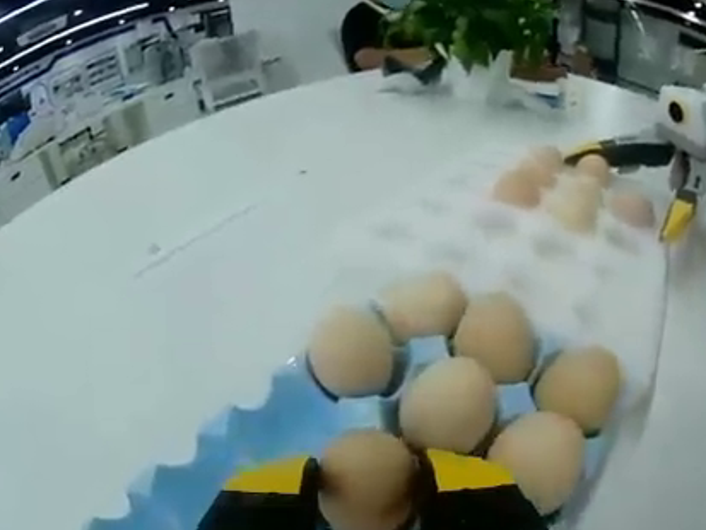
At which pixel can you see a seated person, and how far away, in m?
(363,29), 1.436 m

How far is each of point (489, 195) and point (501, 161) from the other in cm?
9.4

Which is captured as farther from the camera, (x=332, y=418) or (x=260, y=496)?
(x=332, y=418)

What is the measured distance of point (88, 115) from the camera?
7.185 ft

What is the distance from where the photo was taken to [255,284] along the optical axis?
28.2cm

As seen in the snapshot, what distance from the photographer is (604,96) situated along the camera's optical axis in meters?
0.93

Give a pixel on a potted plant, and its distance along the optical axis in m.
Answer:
(482, 16), 0.541 m

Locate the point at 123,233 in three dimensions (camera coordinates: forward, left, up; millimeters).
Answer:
(386, 286, 43)

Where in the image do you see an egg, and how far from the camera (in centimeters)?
(370,482), 9.1 centimeters

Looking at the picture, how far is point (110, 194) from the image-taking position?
51.7cm

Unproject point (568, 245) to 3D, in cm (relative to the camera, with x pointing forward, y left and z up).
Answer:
(23.7, -16.1, 1.7)

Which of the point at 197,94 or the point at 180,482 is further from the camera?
the point at 197,94

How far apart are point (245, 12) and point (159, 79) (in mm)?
1122

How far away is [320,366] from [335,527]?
3.03 inches

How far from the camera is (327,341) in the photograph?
0.16 m

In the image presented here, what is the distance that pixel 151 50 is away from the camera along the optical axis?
2.45 meters

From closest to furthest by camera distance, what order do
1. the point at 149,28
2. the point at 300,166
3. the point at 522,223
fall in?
the point at 522,223, the point at 300,166, the point at 149,28

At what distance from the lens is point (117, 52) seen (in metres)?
3.72

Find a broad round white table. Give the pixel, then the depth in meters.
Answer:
[125, 330], 0.251 meters

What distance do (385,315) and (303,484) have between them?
0.12 metres

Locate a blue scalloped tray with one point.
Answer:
(207, 460)

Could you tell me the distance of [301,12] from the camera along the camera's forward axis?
2.71 m
